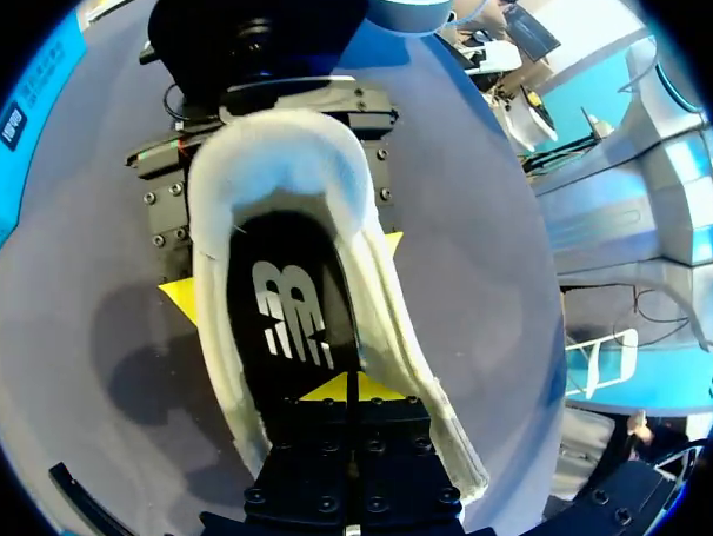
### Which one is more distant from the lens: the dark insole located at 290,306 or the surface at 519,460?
surface at 519,460

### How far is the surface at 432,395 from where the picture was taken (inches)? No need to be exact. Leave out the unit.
3

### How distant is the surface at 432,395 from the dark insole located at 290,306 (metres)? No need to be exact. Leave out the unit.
0.08

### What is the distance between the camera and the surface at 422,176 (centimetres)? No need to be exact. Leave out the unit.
21

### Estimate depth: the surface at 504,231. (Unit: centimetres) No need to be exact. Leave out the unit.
24

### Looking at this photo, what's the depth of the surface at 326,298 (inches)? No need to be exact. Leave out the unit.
5

